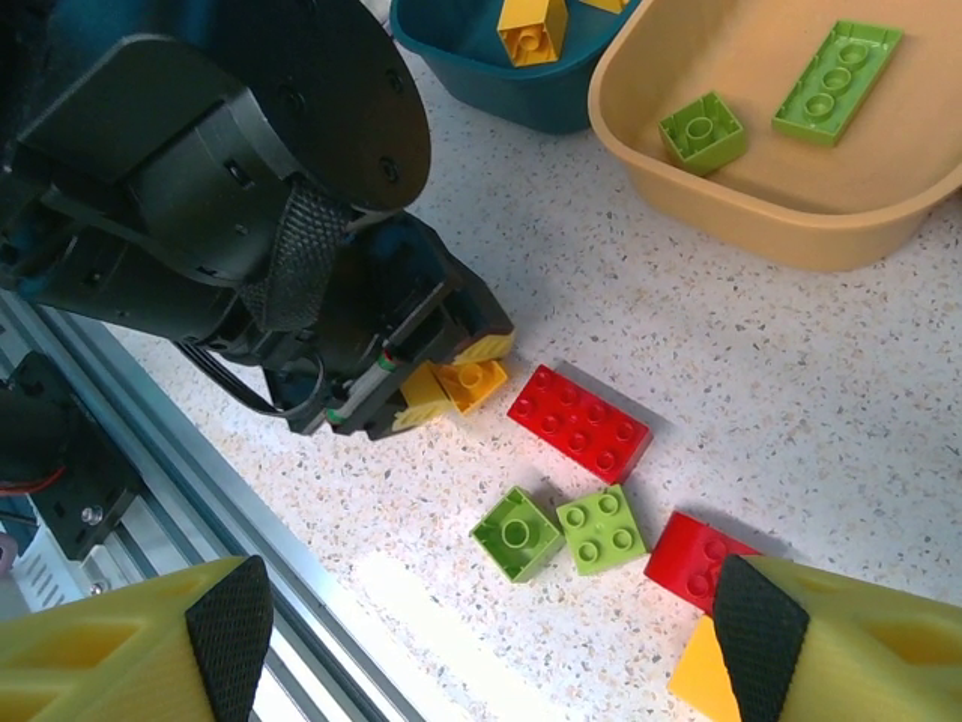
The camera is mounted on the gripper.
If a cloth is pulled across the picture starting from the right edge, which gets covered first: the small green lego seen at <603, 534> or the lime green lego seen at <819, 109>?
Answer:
the lime green lego
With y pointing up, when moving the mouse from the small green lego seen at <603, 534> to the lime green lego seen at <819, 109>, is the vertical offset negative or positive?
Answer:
positive
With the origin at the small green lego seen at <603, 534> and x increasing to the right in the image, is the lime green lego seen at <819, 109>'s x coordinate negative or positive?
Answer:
positive
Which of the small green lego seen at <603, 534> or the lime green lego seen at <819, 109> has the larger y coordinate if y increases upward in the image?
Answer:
the lime green lego
